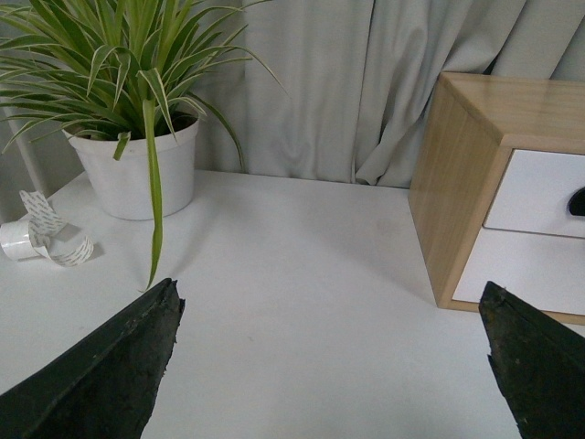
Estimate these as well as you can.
For the fingertips to be even with the drawer at 541,180, the arm must advance 21.6 centimeters.
With respect to the gripper tips, the lateral displacement of the drawer at 541,180 is 21.0 centimeters to the right.
